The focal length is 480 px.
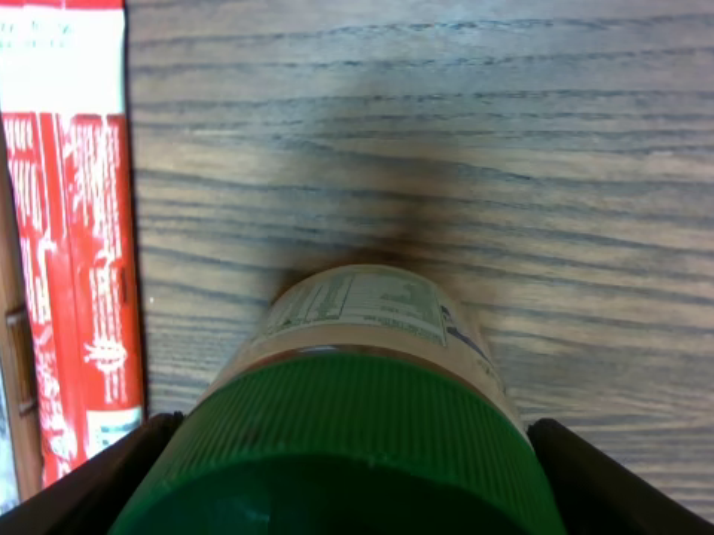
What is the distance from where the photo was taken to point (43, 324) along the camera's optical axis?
0.432ft

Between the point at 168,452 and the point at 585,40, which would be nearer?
the point at 168,452

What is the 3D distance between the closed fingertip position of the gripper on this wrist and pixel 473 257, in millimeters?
60

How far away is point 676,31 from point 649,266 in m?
0.057

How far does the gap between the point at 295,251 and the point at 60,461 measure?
3.77 inches

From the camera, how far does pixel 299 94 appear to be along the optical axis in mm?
123

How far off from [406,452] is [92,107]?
0.114m

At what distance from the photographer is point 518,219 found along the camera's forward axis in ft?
0.415

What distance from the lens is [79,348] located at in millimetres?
134

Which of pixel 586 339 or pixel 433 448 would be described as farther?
pixel 586 339

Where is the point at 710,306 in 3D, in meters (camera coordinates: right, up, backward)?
(0.094, -0.011, -0.127)

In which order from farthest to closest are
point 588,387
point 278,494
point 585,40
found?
point 588,387 → point 585,40 → point 278,494

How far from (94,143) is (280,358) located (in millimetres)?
83

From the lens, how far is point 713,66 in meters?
0.114

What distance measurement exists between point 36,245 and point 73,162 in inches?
0.98

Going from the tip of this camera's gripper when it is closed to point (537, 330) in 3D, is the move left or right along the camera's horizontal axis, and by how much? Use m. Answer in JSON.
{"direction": "right", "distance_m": 0.050}

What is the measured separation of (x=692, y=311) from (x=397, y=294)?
8.3 cm

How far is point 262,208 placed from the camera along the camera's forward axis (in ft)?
0.431

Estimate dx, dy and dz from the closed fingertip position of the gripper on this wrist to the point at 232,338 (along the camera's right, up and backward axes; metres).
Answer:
(-0.036, 0.014, -0.046)

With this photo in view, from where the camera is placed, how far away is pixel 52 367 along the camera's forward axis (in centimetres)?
13.4

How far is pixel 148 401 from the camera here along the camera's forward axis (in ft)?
0.488

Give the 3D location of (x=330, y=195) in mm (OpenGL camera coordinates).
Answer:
(-7, 19, -129)

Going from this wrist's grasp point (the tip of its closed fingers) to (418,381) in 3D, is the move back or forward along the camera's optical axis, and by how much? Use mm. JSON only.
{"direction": "back", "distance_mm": 19}

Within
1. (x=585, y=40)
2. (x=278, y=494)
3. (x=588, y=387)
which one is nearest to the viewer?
(x=278, y=494)

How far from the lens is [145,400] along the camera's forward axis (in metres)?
0.149

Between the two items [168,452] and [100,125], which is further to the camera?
[100,125]

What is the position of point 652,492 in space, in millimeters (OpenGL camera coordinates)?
(39, -30, -64)
